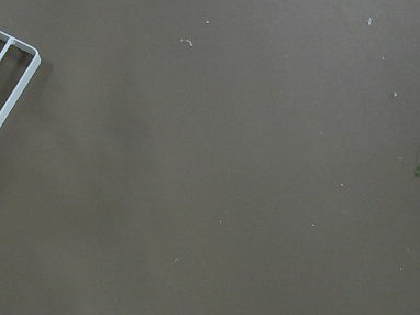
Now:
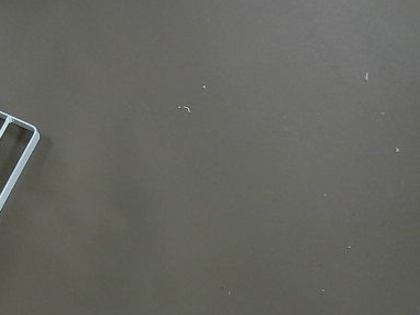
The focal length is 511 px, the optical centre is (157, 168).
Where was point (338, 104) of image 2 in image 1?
[339, 46]
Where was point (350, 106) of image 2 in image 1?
[351, 49]
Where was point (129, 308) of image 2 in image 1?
[121, 231]
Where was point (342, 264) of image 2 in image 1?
[333, 201]
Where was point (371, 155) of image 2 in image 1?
[368, 98]
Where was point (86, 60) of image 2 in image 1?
out of view
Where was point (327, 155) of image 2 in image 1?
[325, 95]
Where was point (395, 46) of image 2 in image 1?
out of view
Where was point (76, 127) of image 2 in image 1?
[77, 53]
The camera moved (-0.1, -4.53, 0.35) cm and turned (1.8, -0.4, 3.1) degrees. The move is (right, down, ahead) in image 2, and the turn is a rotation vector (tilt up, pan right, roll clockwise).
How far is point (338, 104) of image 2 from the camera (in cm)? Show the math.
Match in image 1: (339, 46)
Lens distortion: small
Corrected for the turn = (339, 46) rotated by (-1.8, 0.4, -3.1) degrees = (335, 53)
Disparity in y = 53 - 104 = -51 px
Pixels from centre = 53 - 168 = -115 px
Depth = (focal length · move down - pixels from centre · move ahead) / disparity = (511 · (-4.53) - (-115) · 0.35) / (-51) = (-2314.83 - (-40.25)) / (-51) = -2274.58 / (-51) = 44.6 cm
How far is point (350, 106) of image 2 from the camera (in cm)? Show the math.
Match in image 1: (351, 49)
Lens distortion: small
Corrected for the turn = (351, 49) rotated by (-1.8, 0.4, -3.1) degrees = (347, 55)
Disparity in y = 55 - 106 = -51 px
Pixels from centre = 55 - 168 = -113 px
Depth = (focal length · move down - pixels from centre · move ahead) / disparity = (511 · (-4.53) - (-113) · 0.35) / (-51) = (-2314.83 - (-39.55)) / (-51) = -2275.28 / (-51) = 44.6 cm
